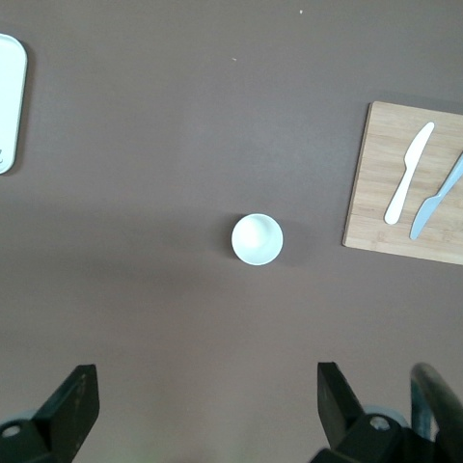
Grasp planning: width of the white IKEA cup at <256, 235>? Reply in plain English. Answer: The physical width of the white IKEA cup at <256, 235> comes out to 8.2 centimeters.
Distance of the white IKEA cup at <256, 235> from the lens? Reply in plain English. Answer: The white IKEA cup at <256, 235> sits 62.2 centimeters from the camera.
